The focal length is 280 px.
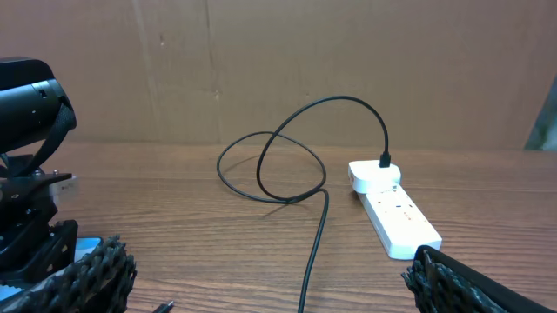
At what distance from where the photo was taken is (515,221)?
1.273 ft

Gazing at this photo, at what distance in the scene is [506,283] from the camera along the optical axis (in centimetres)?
29.9

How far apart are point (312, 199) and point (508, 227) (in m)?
0.266

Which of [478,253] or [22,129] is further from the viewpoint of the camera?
[478,253]

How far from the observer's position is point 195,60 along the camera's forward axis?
0.575 m

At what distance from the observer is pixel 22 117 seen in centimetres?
21.4

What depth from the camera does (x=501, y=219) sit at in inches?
15.44

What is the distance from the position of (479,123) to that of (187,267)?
62.0 cm

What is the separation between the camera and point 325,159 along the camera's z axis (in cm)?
56.8

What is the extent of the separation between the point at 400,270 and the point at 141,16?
613 millimetres

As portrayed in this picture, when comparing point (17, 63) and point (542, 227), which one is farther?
point (542, 227)

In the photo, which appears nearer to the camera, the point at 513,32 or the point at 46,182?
the point at 46,182

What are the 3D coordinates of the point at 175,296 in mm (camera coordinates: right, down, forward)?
(-104, 146, 290)

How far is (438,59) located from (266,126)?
0.364 metres

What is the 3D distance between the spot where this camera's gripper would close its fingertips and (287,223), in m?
0.304

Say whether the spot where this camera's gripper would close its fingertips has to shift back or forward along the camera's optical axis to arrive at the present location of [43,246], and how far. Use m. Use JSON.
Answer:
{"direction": "forward", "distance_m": 0.144}

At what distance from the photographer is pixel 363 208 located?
42.1 centimetres

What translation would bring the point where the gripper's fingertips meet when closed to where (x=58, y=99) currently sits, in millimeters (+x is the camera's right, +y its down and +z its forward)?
(-180, -81, 137)

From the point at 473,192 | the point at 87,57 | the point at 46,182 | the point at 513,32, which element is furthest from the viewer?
the point at 87,57

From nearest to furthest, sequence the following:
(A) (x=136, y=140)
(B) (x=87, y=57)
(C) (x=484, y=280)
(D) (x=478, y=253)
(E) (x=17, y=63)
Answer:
(C) (x=484, y=280), (E) (x=17, y=63), (D) (x=478, y=253), (B) (x=87, y=57), (A) (x=136, y=140)

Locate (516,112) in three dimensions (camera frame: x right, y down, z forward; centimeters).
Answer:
(49.0, -8.7, 56.9)

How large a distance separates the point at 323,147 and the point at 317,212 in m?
0.235

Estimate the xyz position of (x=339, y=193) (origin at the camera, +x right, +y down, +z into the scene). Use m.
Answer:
(0.104, 0.062, 0.459)

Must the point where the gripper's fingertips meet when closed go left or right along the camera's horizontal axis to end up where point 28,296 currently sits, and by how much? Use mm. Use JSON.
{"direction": "left", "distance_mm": 53}

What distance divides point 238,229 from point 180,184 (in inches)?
6.41

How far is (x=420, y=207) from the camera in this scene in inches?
16.59

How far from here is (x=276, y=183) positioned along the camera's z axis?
0.489m
